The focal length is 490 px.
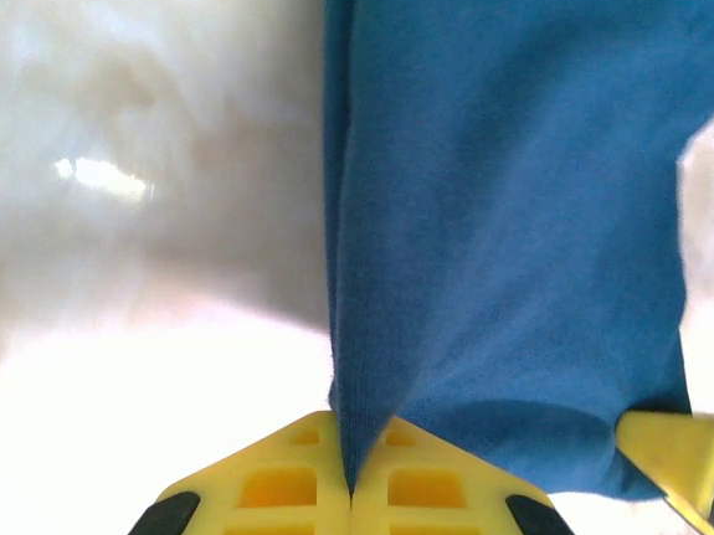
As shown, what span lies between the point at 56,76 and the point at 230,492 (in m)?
0.09

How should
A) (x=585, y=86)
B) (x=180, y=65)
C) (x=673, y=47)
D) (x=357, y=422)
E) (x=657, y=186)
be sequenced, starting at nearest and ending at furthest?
(x=357, y=422) → (x=180, y=65) → (x=585, y=86) → (x=673, y=47) → (x=657, y=186)

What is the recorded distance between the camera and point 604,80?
0.19 metres

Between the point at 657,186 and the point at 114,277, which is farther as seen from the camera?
the point at 657,186

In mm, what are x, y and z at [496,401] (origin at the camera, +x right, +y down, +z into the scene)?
(52, 50, 184)

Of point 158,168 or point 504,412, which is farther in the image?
point 504,412

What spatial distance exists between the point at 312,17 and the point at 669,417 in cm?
19.8

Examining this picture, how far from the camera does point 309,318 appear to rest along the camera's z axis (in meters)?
0.15

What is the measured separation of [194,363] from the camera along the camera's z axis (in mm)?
128

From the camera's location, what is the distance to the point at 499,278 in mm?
172

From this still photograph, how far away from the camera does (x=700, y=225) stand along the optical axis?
0.30m

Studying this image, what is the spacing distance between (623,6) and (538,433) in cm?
16.8

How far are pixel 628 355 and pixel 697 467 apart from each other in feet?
0.17

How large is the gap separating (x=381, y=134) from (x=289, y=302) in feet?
0.17

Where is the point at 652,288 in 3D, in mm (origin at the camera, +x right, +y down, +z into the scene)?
(142, 10, 235)

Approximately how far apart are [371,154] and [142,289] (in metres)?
0.07

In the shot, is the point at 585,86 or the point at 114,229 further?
the point at 585,86

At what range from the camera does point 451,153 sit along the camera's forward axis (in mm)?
147

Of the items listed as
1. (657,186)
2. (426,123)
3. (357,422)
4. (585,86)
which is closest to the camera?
(357,422)

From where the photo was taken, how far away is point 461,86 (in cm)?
14.7

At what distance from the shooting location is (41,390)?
10.8 centimetres

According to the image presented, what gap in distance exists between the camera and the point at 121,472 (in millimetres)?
124

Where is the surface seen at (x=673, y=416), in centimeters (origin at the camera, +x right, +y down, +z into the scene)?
(12.6, 5.9, 19.5)
